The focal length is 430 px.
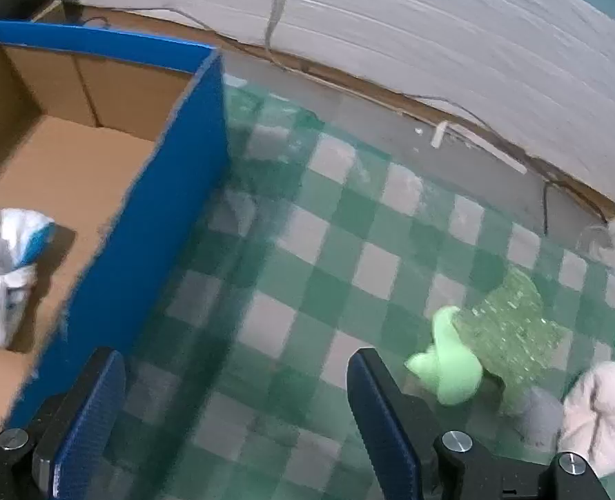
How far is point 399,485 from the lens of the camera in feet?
0.25

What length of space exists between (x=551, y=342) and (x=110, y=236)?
307 millimetres

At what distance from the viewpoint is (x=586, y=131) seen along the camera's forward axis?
2.378 feet

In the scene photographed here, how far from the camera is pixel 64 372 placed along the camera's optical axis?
15.7cm

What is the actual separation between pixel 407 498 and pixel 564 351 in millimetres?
315

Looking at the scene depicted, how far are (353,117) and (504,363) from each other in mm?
700

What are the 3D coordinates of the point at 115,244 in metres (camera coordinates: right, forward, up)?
(-0.085, 0.176, 0.003)

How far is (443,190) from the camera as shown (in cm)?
32.5

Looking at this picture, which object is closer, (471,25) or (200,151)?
(200,151)

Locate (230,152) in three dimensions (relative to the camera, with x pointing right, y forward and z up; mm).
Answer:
(-59, 327, 77)

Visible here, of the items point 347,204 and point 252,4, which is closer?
point 347,204

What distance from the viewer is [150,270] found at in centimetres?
23.4

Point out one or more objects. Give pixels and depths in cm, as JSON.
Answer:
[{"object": "green toy", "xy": [451, 372], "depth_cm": 24.5}, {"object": "counter", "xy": [288, 286], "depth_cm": 27.8}]

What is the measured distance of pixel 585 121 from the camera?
2.319ft

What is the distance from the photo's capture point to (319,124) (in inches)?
13.19

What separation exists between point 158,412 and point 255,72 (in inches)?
32.08

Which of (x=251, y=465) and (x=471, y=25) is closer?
(x=251, y=465)

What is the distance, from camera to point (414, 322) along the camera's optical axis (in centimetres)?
29.7
